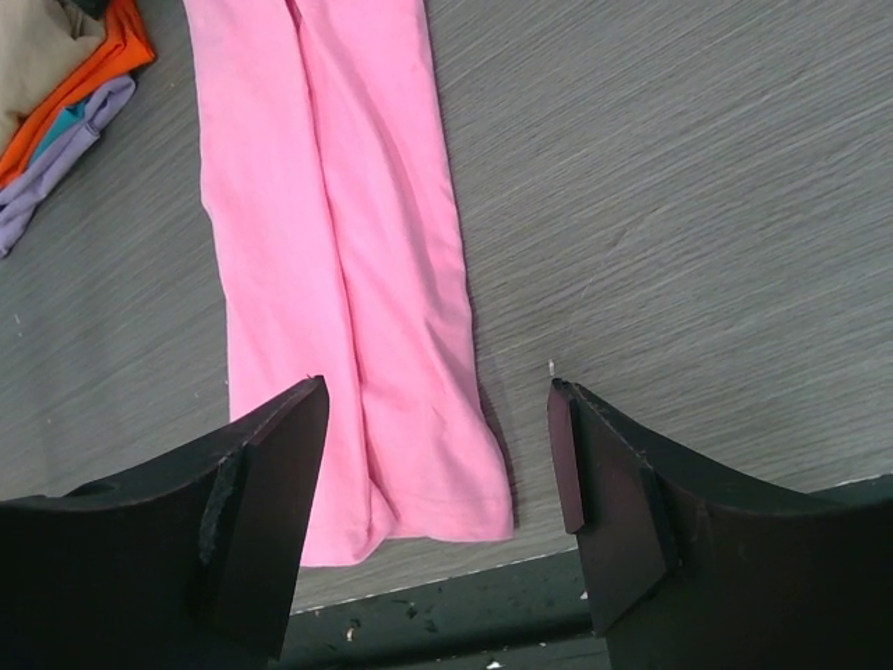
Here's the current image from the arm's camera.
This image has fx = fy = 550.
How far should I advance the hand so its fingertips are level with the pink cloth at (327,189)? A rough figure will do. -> 9 in
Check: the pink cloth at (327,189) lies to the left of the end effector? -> Yes
